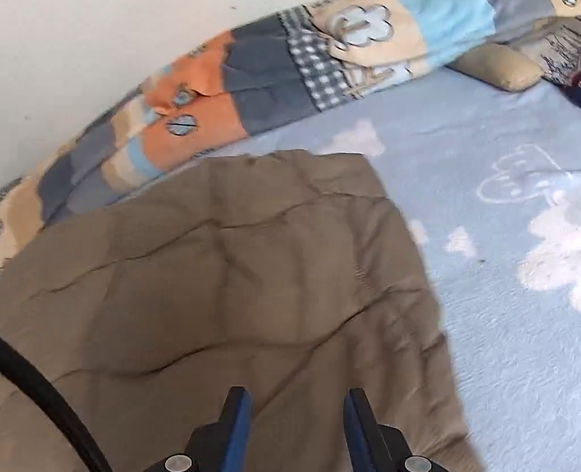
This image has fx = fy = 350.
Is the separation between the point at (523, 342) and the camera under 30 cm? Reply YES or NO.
YES

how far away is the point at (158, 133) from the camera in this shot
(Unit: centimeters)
56 cm

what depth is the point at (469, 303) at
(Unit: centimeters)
24 cm

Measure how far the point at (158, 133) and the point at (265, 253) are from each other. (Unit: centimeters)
44 cm

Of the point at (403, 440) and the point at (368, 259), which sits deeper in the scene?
the point at (368, 259)

